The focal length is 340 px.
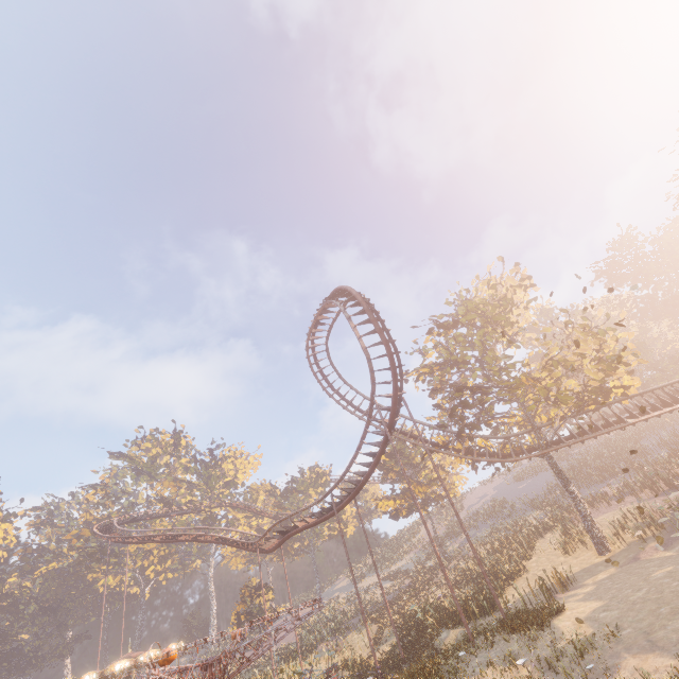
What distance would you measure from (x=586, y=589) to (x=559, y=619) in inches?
210

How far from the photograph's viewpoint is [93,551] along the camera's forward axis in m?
53.5

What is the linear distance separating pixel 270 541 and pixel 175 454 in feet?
190

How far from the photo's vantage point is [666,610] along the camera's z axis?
10414 mm

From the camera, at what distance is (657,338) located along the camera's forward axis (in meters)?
60.4

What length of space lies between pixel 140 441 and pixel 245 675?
4997 cm

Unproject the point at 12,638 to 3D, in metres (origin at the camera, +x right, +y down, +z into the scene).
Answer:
(-48.47, 44.23, 50.28)

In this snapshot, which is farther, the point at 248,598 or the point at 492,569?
the point at 248,598

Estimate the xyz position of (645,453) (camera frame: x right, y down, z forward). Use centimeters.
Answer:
(3615, 1347, 4009)

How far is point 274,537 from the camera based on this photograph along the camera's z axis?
26172mm

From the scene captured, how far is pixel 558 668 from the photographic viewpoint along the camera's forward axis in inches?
394

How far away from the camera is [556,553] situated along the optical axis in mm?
25328

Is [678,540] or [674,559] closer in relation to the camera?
[674,559]

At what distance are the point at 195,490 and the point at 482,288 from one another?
62.3m

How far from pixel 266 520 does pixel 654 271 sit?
87.7 meters

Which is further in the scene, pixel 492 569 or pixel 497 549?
pixel 497 549

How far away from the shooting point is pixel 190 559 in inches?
2709

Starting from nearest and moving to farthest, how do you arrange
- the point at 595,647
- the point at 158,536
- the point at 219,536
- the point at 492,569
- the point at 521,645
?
1. the point at 595,647
2. the point at 521,645
3. the point at 492,569
4. the point at 219,536
5. the point at 158,536

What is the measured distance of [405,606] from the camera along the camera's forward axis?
31.6 meters

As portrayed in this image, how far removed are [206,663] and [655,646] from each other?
1533 cm

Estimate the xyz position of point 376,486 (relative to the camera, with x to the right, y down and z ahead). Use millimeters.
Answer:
(7756, 31135, 71938)

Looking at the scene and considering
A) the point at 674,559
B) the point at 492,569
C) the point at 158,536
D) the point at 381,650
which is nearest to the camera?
the point at 674,559

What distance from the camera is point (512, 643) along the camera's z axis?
12711mm
